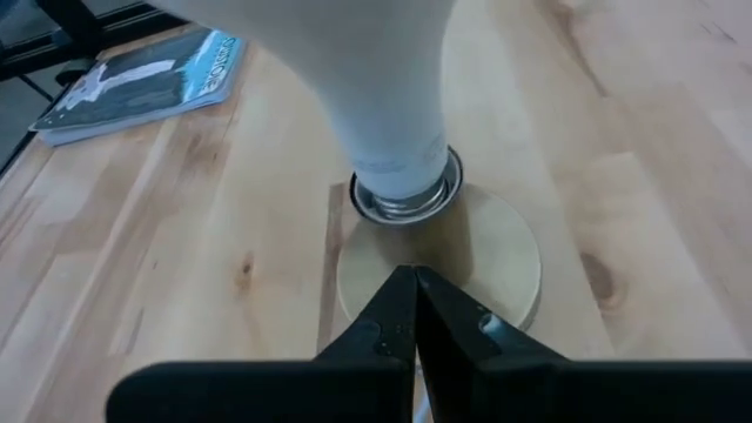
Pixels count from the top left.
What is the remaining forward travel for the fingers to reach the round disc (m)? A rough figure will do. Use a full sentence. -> The fingertips would come level with the round disc after a forward move of 0.04 m.
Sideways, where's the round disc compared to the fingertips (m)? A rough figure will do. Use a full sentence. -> The off-center distance of the round disc from the gripper centerline is 0.04 m right.
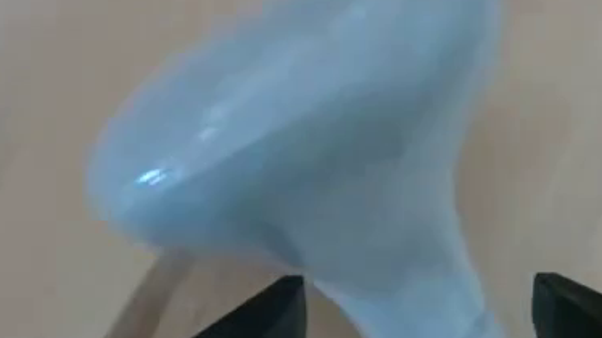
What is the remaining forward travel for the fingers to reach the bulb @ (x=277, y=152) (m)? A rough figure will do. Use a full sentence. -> The fingertips would come level with the bulb after a forward move of 0.05 m.
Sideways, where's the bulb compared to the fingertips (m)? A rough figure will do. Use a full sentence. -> The off-center distance of the bulb from the gripper centerline is 0.04 m left.
